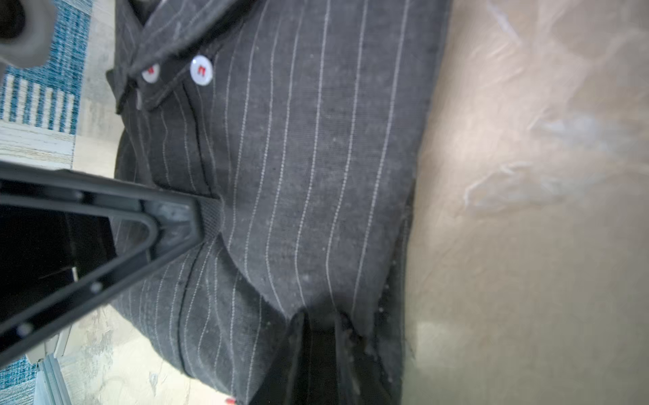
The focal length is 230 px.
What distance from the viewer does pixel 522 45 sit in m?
0.073

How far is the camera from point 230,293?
109 millimetres

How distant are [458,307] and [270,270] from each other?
7.2 cm

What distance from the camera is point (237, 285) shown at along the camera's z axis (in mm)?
109

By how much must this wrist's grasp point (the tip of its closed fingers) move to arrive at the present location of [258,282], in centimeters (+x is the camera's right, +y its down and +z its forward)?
(-2.7, -1.6, 0.8)

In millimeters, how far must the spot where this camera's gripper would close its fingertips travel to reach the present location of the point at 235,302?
41

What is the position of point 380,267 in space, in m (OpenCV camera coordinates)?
(0.022, 0.023, 0.083)

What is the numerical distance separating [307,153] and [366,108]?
0.026 metres

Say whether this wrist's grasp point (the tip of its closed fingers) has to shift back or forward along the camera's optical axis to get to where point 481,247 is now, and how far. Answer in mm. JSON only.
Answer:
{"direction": "back", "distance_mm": 18}

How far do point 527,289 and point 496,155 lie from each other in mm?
40

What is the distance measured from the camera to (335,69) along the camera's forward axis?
78 mm

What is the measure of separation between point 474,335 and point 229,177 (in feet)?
0.371

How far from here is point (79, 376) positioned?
0.308m

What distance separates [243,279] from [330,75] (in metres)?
0.091

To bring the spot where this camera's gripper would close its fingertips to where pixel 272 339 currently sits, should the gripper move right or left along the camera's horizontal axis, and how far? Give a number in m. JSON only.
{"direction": "left", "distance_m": 0.021}

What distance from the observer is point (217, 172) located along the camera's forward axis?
11.3cm

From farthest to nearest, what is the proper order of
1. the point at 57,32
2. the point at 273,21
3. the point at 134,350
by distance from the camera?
1. the point at 57,32
2. the point at 134,350
3. the point at 273,21

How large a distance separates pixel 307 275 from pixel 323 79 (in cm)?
6.9

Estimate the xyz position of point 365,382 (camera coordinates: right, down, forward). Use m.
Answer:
(0.012, 0.046, 0.061)

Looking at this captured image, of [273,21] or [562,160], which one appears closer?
[562,160]

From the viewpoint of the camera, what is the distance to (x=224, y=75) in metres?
0.104

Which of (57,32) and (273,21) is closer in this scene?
(273,21)

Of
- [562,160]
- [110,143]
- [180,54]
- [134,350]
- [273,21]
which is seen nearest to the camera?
[562,160]

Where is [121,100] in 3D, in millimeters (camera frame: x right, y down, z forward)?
(-133, -62, 152)

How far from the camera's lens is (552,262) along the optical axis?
0.067m

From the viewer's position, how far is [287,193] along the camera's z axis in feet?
0.302

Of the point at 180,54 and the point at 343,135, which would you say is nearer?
the point at 343,135
